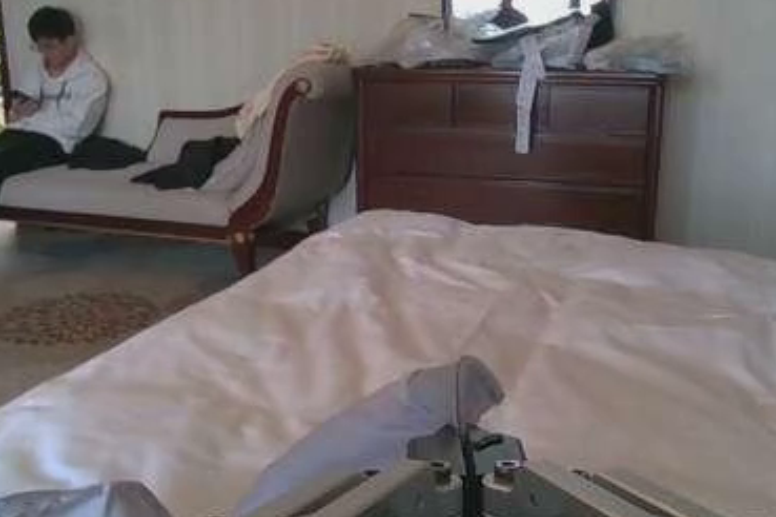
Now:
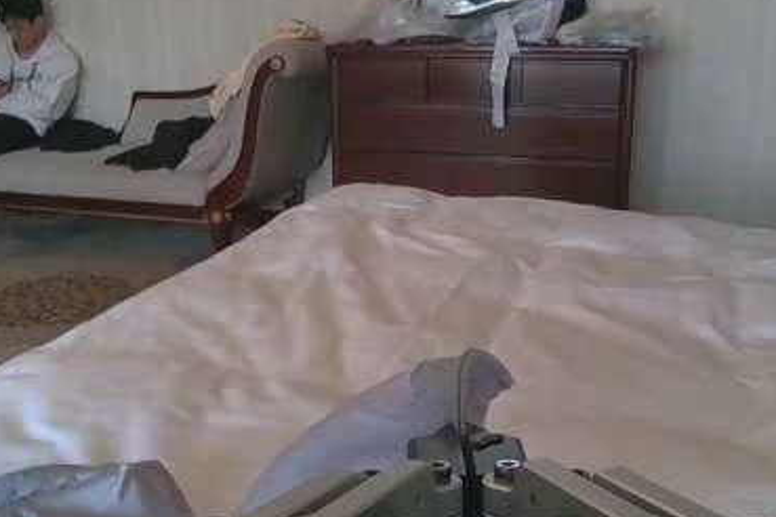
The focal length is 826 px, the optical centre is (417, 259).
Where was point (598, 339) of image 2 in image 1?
[628, 380]
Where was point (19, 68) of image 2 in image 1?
[50, 86]
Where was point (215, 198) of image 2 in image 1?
[239, 219]
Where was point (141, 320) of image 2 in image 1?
[162, 350]
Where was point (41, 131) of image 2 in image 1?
[68, 148]
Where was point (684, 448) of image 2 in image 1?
[720, 502]
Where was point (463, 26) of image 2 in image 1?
[490, 50]
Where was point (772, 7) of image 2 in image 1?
out of view
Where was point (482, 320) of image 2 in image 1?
[509, 356]
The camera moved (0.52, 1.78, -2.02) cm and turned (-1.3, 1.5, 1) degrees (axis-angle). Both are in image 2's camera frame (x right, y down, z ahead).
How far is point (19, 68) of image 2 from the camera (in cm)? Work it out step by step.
In image 1: (50, 86)
Lens distortion: small
Without the rotation = (50, 86) rotated by (1.3, -1.5, -1) degrees = (19, 71)
Shift in y = 71 - 68 = 3 px, too small to triangulate
Depth ≈ 400.8 cm
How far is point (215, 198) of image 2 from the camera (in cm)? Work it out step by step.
In image 1: (239, 219)
Lens distortion: small
Without the rotation = (239, 219) rotated by (1.3, -1.5, -1) degrees = (215, 203)
Shift in y = 203 - 198 = 5 px, too small to triangulate
Depth ≈ 322.1 cm
